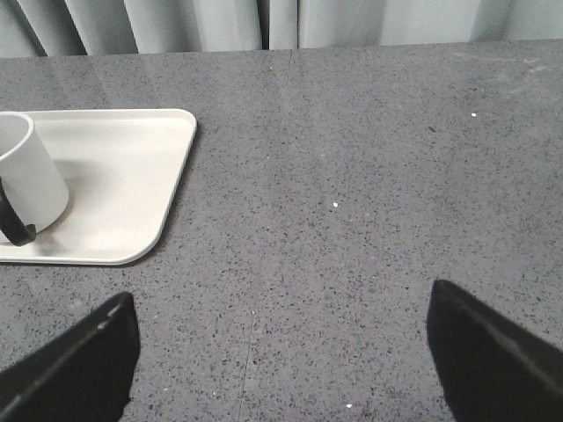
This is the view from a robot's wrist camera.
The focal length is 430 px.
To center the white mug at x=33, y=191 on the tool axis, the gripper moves 22.5 cm to the left and 5.8 cm down.
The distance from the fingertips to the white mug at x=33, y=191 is 35.6 cm.
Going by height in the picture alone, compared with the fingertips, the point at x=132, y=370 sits lower.
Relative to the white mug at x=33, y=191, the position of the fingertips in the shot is lower.
